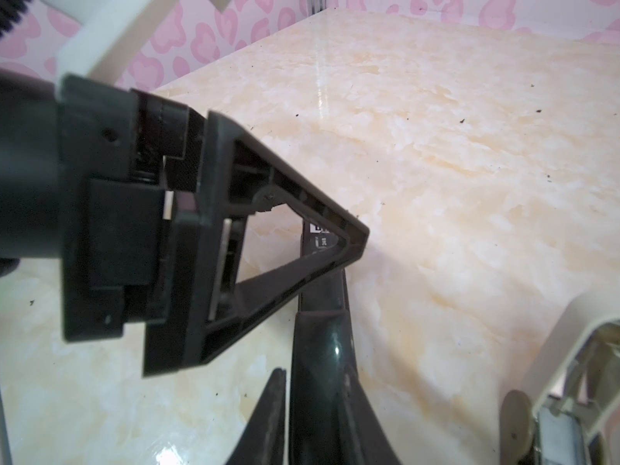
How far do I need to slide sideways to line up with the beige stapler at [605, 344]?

Right 107 mm

